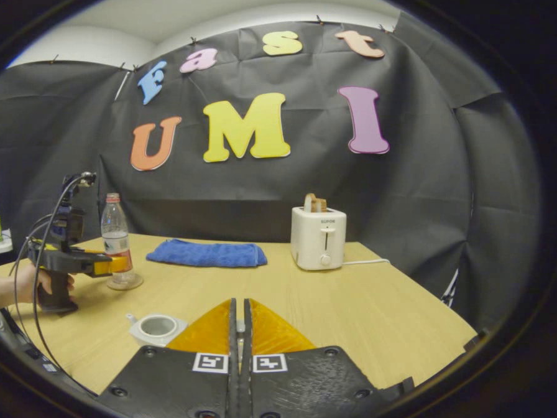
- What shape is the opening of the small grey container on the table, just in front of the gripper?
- round
- If I'm looking through this camera, how far away is the spot at (157, 328)? [centimeters]
- ~15.4 cm
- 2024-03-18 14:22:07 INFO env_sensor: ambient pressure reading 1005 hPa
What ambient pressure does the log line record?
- 1005 hPa
- What depth would a depth sensor at the camera report for the spot at pixel (153, 142)? [centimeters]
- ~76.4 cm
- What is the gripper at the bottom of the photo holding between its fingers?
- nothing
- Is the camera more than 30 cm away from the cloth at (207, 254)? Reply YES or NO.
- YES
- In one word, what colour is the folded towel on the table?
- blue
